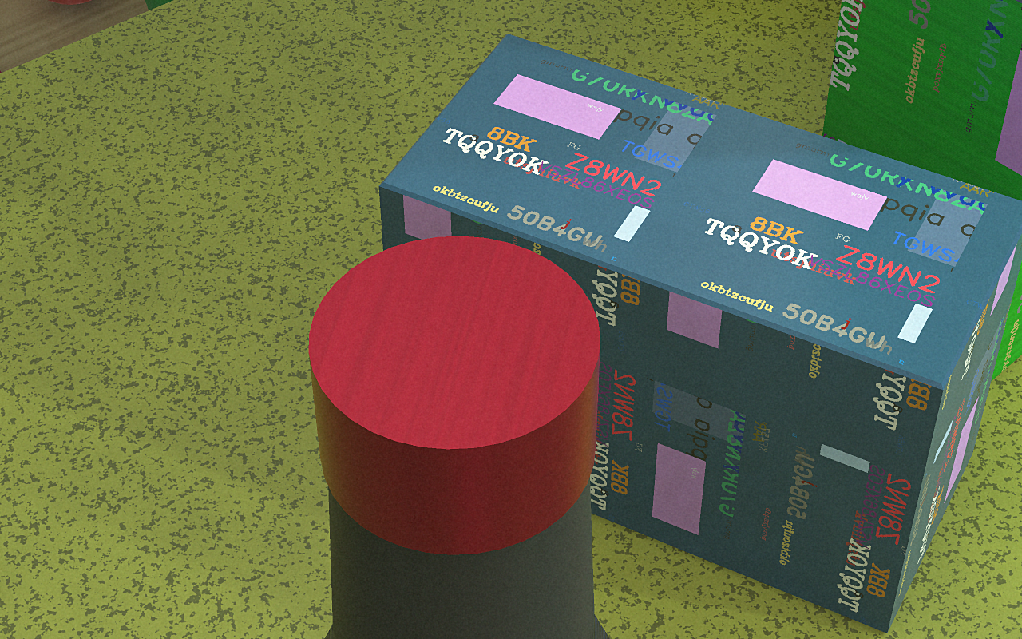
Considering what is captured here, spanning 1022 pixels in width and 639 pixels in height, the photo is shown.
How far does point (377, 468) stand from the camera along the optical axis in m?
0.20

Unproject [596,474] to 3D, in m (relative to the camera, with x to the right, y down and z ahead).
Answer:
(0.020, 0.036, 0.471)

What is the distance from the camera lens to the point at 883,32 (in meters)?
0.46

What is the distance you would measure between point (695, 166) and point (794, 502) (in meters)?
0.08

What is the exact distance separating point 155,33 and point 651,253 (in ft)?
0.80

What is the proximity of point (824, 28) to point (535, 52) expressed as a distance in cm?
17.0

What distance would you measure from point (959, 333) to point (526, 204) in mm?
96

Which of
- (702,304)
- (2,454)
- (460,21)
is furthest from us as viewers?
(460,21)

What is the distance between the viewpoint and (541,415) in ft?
0.65

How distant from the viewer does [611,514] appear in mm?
479

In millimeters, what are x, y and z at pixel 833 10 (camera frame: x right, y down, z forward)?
(99, -95, 618)

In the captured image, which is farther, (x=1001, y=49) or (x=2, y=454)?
(x=2, y=454)

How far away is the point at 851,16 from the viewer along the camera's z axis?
0.47 meters

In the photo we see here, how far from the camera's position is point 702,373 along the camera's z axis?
42.9cm

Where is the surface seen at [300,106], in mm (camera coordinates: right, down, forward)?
(-62, -62, 588)

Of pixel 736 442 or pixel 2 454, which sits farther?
pixel 2 454

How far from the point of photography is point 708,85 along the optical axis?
1.949 ft

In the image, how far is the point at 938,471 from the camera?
1.443 feet

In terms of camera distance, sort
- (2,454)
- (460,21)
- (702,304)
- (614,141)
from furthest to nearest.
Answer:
1. (460,21)
2. (2,454)
3. (614,141)
4. (702,304)

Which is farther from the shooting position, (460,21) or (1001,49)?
(460,21)

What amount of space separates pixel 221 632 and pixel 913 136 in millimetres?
199

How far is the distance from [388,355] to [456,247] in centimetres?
1.7

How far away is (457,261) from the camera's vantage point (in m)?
0.21
